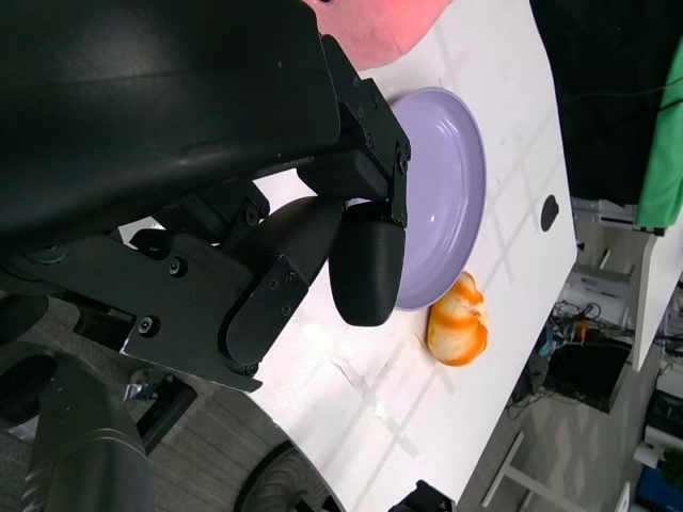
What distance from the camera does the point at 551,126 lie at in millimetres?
612

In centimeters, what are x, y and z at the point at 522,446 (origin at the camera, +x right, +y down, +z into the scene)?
(128.1, 139.5, 307.3)

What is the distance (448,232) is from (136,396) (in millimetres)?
822

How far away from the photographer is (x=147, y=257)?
0.263 feet

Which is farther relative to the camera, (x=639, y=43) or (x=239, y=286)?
(x=639, y=43)

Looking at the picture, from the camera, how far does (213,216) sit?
0.370ft

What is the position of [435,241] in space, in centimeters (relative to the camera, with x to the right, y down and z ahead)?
(9.4, -1.5, 45.1)

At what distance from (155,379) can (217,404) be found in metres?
0.253

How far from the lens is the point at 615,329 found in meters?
2.564

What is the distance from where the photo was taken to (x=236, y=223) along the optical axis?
11.8 centimetres

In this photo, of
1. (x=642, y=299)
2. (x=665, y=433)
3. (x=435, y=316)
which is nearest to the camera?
(x=435, y=316)

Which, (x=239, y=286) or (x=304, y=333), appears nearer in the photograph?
(x=239, y=286)

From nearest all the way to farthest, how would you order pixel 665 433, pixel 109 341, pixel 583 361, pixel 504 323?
pixel 109 341
pixel 504 323
pixel 583 361
pixel 665 433

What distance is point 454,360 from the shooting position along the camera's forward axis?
472mm

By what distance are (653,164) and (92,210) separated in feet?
3.432

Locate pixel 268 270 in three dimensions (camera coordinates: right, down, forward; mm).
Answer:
(-19, 4, 104)

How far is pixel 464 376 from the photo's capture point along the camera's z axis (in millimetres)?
580

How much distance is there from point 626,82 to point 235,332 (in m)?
0.934

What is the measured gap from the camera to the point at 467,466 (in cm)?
65.0

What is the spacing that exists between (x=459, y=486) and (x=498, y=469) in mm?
2690

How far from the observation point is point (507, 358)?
2.227 feet

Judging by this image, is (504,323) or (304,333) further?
(504,323)

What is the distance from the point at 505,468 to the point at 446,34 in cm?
324.6
